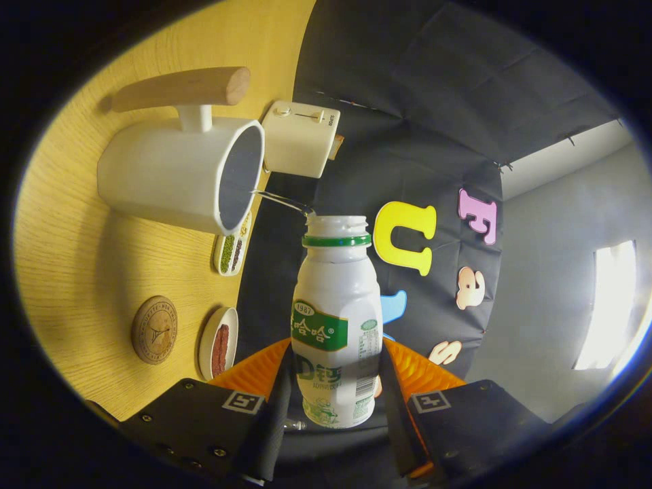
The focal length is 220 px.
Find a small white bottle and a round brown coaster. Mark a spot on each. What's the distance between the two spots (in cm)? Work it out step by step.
Small white bottle: at (336, 330), depth ~ 10.3 cm
Round brown coaster: at (164, 331), depth ~ 17.5 cm
Offset across the image ~ 20.2 cm
Depth offset = 17.5 - 10.3 = 7.2 cm
Straight-line distance = sqrt(offset across the image**2 + depth offset**2) = sqrt(20.2**2 + 7.2**2) = 21.4 cm
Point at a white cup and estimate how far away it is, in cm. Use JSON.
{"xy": [179, 168], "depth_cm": 7.2}
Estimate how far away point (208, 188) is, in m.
0.075
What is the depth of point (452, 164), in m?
0.966
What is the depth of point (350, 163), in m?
0.847
